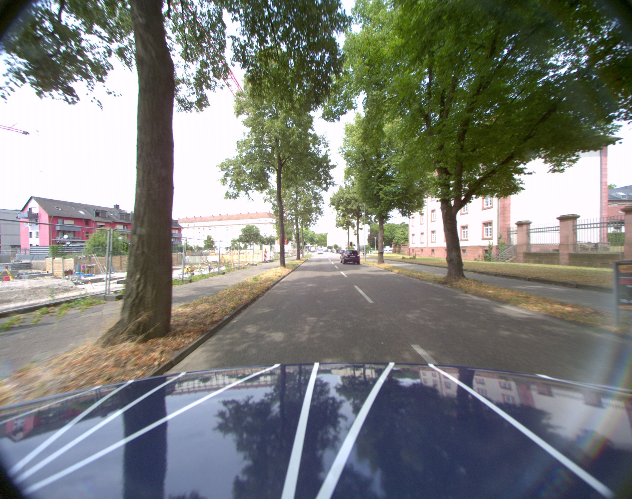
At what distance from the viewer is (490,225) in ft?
77.8

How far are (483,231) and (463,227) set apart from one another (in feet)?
12.3

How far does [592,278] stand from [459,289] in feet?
21.0

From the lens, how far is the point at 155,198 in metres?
3.32

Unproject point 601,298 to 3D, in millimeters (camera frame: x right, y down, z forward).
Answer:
(8666, 1426, 6762)

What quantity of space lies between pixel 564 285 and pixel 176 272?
50.9 metres

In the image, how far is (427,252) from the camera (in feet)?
122

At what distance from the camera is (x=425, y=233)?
3802 centimetres

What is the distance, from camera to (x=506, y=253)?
21584 mm

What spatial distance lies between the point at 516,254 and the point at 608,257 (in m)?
6.61

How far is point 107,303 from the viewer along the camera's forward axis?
6121 mm

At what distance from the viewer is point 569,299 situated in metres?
6.72

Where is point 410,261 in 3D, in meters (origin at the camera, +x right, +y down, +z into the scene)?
(10.19, 1.01, 24.27)

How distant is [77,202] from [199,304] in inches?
3087

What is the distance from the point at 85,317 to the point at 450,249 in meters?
11.9

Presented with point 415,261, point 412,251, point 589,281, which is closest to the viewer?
point 589,281

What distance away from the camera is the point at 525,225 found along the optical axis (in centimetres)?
1949

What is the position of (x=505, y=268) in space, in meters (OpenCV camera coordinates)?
(11.90, 1.07, 14.02)

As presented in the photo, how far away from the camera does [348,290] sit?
8.95m

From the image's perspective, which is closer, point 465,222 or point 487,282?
point 487,282

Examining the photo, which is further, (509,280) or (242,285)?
(509,280)

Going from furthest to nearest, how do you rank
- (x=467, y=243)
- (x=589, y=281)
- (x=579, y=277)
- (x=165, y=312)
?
1. (x=467, y=243)
2. (x=579, y=277)
3. (x=589, y=281)
4. (x=165, y=312)

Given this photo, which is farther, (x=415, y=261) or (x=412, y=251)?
(x=412, y=251)
